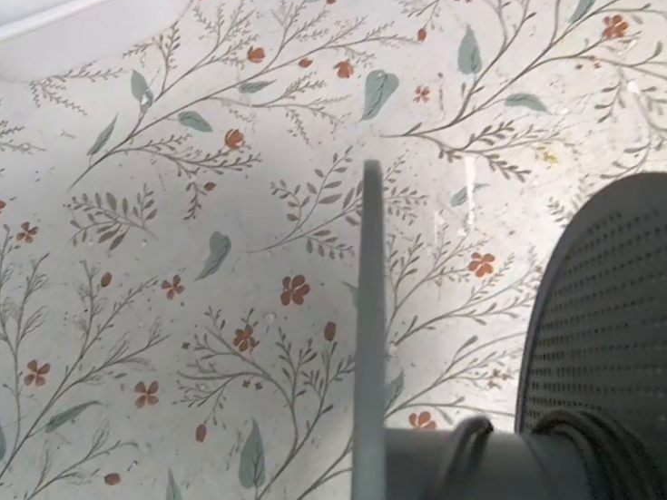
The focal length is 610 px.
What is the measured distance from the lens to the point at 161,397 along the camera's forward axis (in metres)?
0.336

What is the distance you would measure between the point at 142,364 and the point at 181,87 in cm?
15.5

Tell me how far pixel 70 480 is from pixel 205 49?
24.0cm

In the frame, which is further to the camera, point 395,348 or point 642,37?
point 642,37

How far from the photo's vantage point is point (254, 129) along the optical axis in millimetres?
365

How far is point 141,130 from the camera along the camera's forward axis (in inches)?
14.63

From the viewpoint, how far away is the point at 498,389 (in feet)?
1.051

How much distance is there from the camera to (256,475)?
12.72 inches

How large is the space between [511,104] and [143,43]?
0.753 ft

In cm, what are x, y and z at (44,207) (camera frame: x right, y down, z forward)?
(-16.8, -2.4, 36.6)

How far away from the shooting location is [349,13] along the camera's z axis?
0.377 metres

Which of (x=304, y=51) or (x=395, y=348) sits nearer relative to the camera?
(x=395, y=348)

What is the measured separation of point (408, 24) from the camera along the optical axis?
14.64 inches

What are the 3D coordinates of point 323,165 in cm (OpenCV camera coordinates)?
(-0.5, -4.7, 35.6)

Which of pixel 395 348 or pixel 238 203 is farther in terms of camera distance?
pixel 238 203

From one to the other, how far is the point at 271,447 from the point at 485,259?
0.148 m

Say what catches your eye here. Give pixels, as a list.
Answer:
- flange (367, 333)

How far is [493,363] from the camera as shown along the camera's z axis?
0.324m
